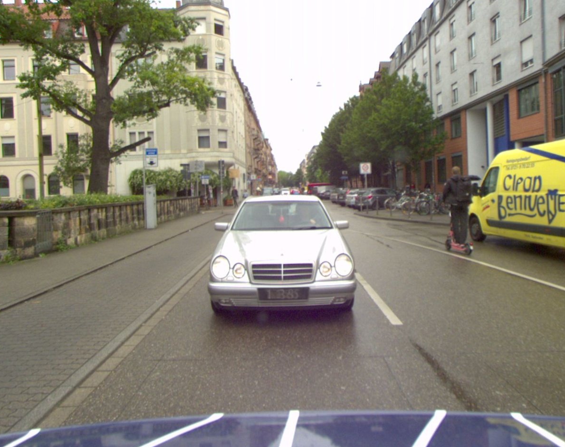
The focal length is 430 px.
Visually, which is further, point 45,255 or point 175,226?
point 175,226

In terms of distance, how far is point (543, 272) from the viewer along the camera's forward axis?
8.58 metres

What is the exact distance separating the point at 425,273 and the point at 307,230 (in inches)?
109

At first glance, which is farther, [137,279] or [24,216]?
[24,216]

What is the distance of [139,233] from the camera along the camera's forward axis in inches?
651

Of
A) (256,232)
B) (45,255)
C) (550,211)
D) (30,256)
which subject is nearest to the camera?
(256,232)

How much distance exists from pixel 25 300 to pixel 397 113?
30608mm

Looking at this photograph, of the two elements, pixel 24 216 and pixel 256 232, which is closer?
pixel 256 232

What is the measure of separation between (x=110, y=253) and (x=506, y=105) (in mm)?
26364

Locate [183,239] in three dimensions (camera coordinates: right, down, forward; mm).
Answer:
(-3329, 488, 15025)

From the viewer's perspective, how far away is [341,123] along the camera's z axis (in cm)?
5777

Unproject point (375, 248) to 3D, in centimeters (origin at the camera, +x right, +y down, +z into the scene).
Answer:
(258, 64, 1173)

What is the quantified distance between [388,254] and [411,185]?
115ft

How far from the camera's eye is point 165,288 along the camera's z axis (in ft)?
24.7

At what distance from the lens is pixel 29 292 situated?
7.44 meters

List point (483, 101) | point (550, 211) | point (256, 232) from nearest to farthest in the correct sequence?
point (256, 232) → point (550, 211) → point (483, 101)

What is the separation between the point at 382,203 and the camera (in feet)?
91.5

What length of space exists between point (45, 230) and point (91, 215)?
84.0 inches

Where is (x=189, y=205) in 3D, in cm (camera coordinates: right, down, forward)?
(-535, -113, 2583)

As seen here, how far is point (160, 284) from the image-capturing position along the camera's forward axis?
7.84 meters

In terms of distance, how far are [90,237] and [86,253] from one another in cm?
132

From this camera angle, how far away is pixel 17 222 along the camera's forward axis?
949cm

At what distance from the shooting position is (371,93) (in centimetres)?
4262
